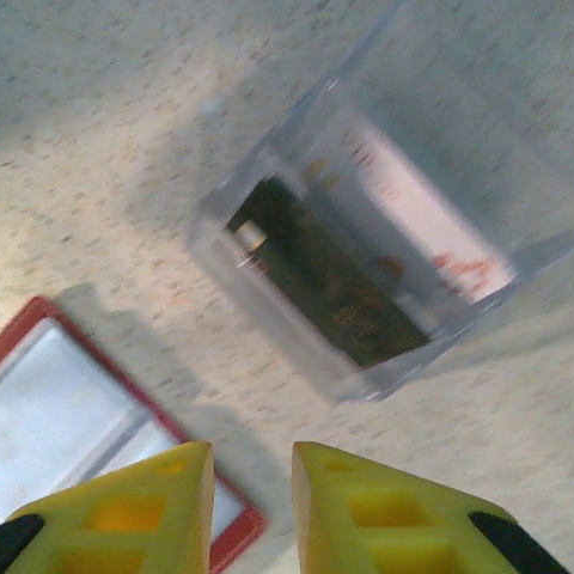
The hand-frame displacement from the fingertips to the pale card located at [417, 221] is 6.2 cm to the right, 1.9 cm up and 9.9 cm forward.
